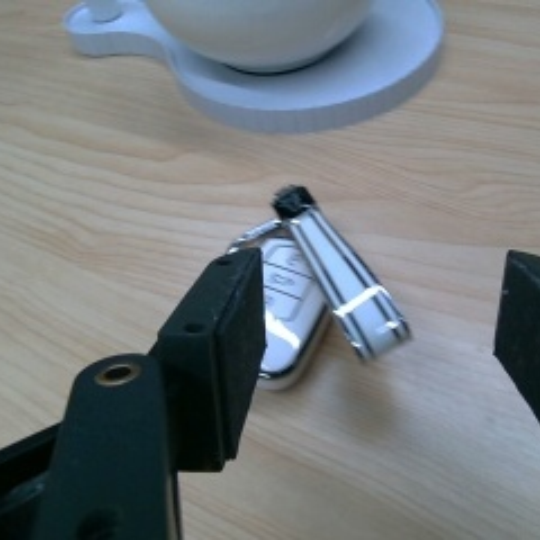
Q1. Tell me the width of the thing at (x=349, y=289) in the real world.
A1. ~15 mm

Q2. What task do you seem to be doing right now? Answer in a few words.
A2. Reaching to grasp the car keys

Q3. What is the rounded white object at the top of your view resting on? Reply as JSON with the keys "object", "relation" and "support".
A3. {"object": "rounded white object", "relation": "on", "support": "pale tray-like base"}

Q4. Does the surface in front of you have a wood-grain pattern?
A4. Yes, it has wood grain.

